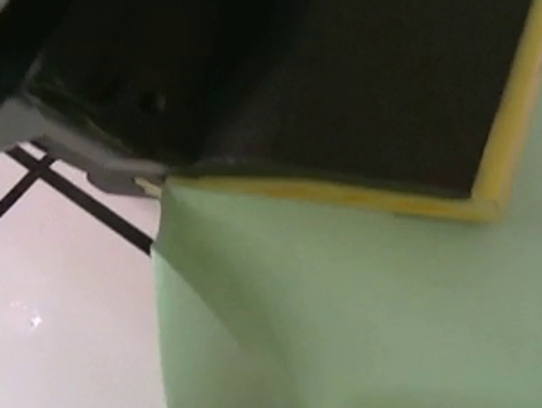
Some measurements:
Camera distance of the spot at (104, 126) in mm? A rough figure will do. Answer: 74 millimetres
What's the distance to the spot at (185, 24) from the camera position in mm? A rough figure will do. Answer: 79 millimetres
how about the spot at (258, 106), is it farther than 200 millimetres from the camera
Answer yes or no. Answer: No
Is the spot at (396, 61) or is the spot at (423, 280) the farther one from the camera? Answer: The spot at (423, 280)
How far do you reckon the spot at (526, 355) is from the spot at (423, 280) in mm? A rough figure will do. Answer: 25 millimetres
If I'm looking through this camera, how far away is the spot at (526, 355) in mm? A rough figure will do. Answer: 145 millimetres
How far into the scene is the spot at (478, 242), counting from the camera in mm? A rough figure will do. Answer: 156 millimetres
